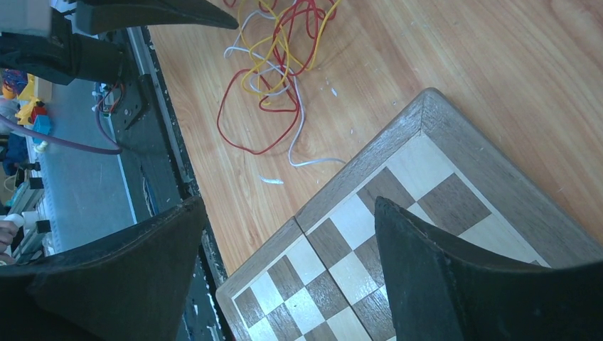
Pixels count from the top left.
### Tell me if the spot at pixel (36, 233) is farther away than the spot at pixel (367, 65). True or false?
true

### Taking depth into account, what's the distance between the spot at pixel (49, 84) and the chessboard seen at (427, 163), in inches?
32.5 inches

### please estimate depth for the chessboard seen at (427, 163)
Use inches.
7.6 inches

### What's the depth to the spot at pixel (49, 84), in inches?
26.7 inches

### The spot at pixel (129, 78) is further than the spot at pixel (380, 320) by how much, in inches?
9.7 inches

### Is the distance from the camera to the spot at pixel (165, 241) greater than the distance to the spot at pixel (453, 111)? True or false?
false

